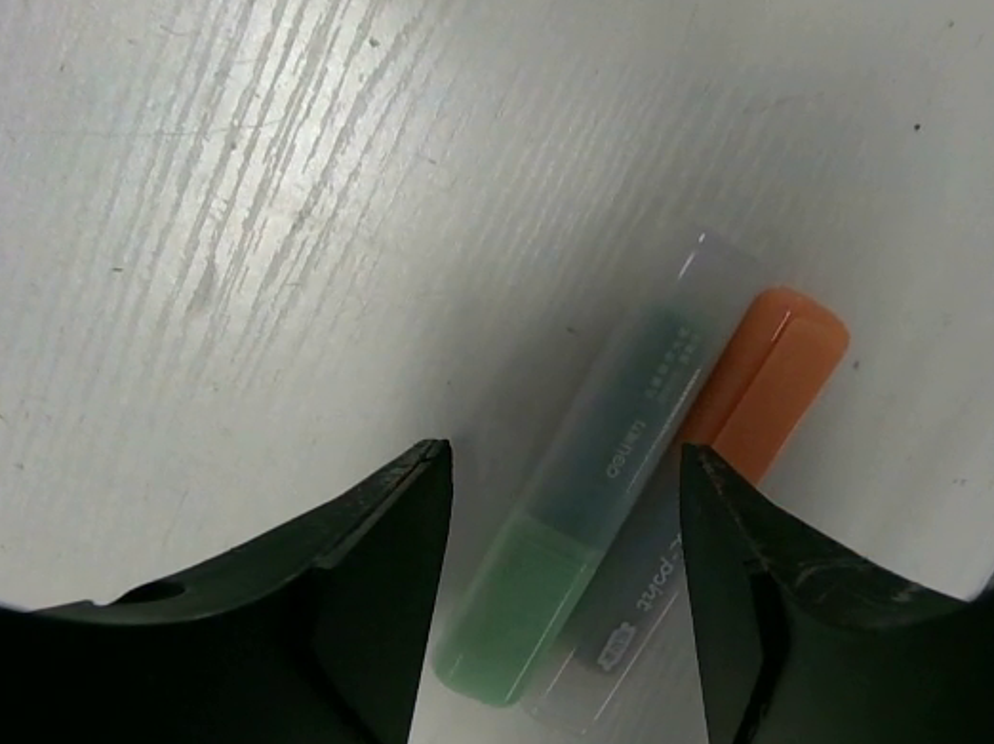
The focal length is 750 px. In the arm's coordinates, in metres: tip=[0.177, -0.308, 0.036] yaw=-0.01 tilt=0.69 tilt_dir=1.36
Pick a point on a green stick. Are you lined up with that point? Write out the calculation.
Green stick: at (576, 531)
Going straight down, the gripper lands at: (549, 427)
Offset right in the image ≈ 0.005 m
Offset up in the image ≈ -0.025 m
Image right, in the arm's axes = (cos(yaw), sin(yaw)) = (cos(-0.01), sin(-0.01)) = (1.000, -0.010)
Image up, in the arm's axes = (-sin(yaw), cos(yaw)) = (0.010, 1.000)
Move = offset right × image right + offset up × image up = 0.005 × (1.000, -0.010) + (-0.025) × (0.010, 1.000) = (0.005, -0.025) m
Target = tip + move = (0.177, -0.308) + (0.005, -0.025) = (0.182, -0.333) m
Distance to move = √(0.005² + (-0.025)²) = 0.025 m
Lined up (within 0.02 m)? 0.025 ≥ 0.02, so no
